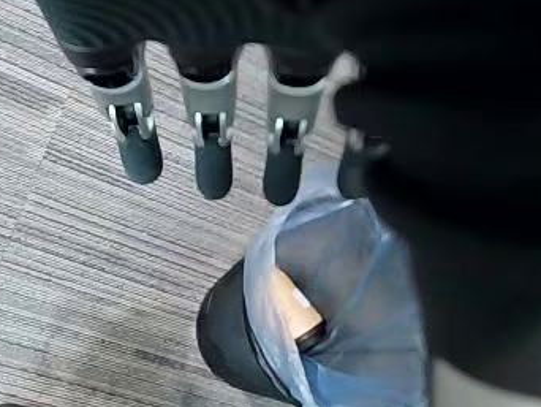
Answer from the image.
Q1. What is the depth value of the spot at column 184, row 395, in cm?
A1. 58.7cm

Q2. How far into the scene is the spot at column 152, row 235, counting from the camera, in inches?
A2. 24.7in

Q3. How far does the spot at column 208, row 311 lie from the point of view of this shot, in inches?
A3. 23.2in

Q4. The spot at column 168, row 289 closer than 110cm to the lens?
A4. yes

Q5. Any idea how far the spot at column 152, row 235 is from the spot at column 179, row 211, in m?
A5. 0.047m

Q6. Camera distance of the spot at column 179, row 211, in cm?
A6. 64.7cm

